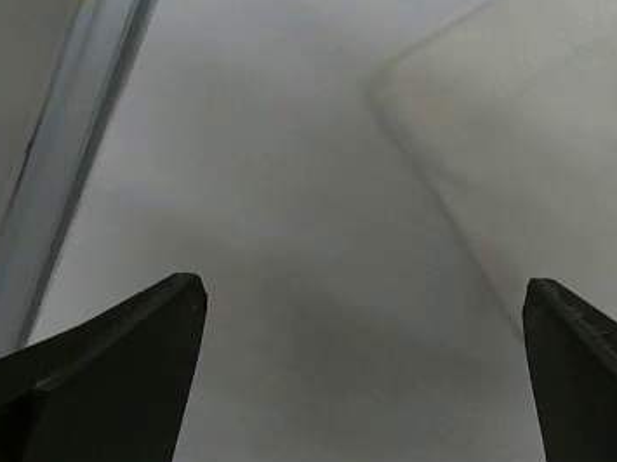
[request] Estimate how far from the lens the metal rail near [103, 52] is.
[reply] Around 17.8 centimeters.
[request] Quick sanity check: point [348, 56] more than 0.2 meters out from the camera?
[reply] No
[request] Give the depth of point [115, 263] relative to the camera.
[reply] About 19.3 centimeters from the camera.
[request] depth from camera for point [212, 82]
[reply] Around 17.1 centimeters.
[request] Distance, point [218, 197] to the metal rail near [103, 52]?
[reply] roughly 4.6 centimeters
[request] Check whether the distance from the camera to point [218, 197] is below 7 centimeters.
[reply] No
